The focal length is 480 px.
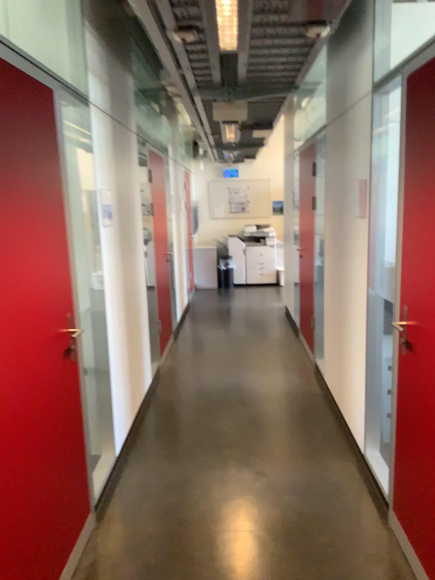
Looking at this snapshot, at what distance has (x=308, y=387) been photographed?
13.8 ft

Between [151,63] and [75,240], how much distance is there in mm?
2184

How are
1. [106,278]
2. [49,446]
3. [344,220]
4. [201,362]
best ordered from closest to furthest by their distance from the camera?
[49,446] → [106,278] → [344,220] → [201,362]

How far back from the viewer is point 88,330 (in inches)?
88.1

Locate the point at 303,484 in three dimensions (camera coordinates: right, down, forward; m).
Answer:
(0.49, 1.14, 2.71)

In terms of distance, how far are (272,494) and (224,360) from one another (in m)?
2.34

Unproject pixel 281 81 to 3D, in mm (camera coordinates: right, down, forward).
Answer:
(413, -1297, 3074)

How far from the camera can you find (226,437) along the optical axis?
130 inches

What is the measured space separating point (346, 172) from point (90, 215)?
1.93 m

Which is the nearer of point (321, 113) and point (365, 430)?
point (365, 430)

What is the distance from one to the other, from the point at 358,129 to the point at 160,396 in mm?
2548

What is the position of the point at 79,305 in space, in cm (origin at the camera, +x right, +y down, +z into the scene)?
(-62, 10, 215)

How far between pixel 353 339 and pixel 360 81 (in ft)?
5.49

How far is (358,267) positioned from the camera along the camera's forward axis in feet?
11.1

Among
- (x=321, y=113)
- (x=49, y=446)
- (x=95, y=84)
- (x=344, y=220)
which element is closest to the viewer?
(x=49, y=446)

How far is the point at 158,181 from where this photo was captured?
13.1 feet

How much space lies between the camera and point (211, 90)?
301 cm

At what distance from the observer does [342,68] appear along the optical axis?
3.43m

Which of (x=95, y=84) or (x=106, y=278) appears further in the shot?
(x=95, y=84)

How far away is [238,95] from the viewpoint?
3.04 meters

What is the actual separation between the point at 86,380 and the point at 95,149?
1.12 m

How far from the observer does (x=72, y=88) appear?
2197 mm

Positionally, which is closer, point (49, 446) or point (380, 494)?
point (49, 446)
